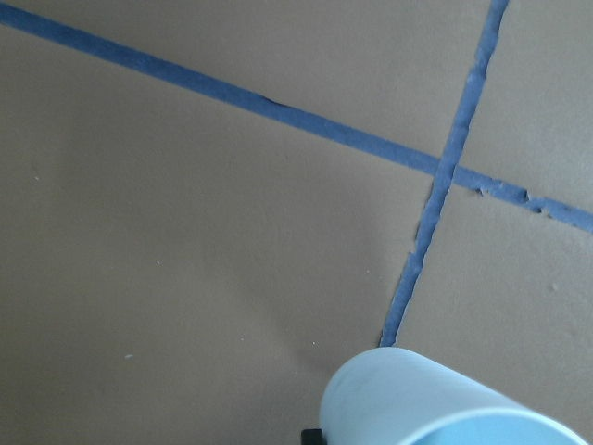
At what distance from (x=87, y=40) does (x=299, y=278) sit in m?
0.16

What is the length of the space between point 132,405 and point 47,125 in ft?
0.49

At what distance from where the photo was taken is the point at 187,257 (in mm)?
223

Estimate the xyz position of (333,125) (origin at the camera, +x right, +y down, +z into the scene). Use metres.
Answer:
(0.019, -0.052, 0.225)

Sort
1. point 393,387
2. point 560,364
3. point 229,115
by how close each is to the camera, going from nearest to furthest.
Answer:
1. point 393,387
2. point 229,115
3. point 560,364

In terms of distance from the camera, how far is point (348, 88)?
225 millimetres

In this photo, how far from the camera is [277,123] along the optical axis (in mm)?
223

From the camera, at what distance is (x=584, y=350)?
9.58 inches

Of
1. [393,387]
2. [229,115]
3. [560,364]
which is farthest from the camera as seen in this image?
[560,364]

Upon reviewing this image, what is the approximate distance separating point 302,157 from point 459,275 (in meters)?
0.11

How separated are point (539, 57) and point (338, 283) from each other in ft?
0.54

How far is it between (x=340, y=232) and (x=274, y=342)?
68 millimetres

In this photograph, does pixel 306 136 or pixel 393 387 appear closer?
pixel 393 387

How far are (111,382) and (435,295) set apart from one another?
0.18 m

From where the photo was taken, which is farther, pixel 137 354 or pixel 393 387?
pixel 137 354

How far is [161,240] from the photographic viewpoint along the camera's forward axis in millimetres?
222

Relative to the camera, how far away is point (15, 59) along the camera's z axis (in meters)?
0.21

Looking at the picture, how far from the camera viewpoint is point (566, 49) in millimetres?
233

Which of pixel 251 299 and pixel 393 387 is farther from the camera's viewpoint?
pixel 251 299

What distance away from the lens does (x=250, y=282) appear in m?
0.23

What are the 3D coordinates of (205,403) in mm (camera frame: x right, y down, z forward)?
(-48, 94, 228)

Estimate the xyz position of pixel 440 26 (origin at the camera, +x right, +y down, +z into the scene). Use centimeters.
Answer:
(7.6, -10.5, 22.7)

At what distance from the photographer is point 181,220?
222 millimetres
